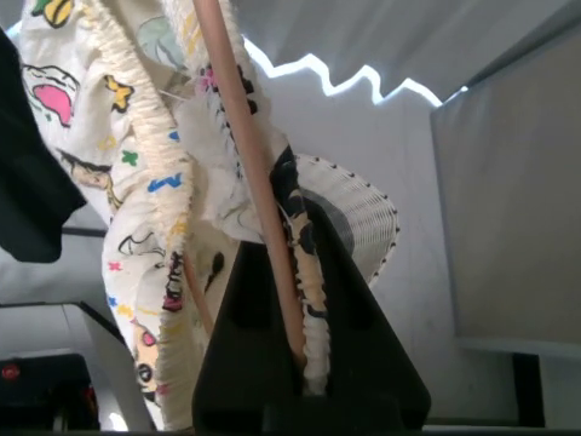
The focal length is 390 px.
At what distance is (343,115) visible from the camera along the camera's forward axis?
53.13 inches

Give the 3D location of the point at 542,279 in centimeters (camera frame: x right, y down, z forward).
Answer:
(66.2, 16.2, 110.3)

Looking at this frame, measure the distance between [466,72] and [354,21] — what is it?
45.0 centimetres

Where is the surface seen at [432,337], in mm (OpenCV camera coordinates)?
(449, 381, 1301)

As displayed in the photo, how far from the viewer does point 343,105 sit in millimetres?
1355

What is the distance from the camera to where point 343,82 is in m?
1.36

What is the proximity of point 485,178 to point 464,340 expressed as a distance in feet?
1.70

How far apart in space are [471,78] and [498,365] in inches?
37.49

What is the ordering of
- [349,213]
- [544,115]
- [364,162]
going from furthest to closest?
[364,162], [544,115], [349,213]

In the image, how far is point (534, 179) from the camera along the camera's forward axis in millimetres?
1147

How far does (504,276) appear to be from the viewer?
1199 millimetres

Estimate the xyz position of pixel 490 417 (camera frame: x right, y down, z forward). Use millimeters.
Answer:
(640, 641, 1323)

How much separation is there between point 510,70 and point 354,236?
77.9 cm

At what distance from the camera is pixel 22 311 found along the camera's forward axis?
72.4 centimetres

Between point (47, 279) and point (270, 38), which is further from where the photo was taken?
point (270, 38)

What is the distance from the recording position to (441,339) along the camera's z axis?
4.296 feet

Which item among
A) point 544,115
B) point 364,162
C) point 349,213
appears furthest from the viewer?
point 364,162

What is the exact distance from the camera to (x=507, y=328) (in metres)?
1.18

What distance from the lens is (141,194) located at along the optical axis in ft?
0.51

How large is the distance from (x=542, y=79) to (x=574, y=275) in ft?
1.78

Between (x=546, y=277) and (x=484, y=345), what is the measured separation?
28.4cm

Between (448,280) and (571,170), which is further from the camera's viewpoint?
(448,280)

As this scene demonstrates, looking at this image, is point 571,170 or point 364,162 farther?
point 364,162
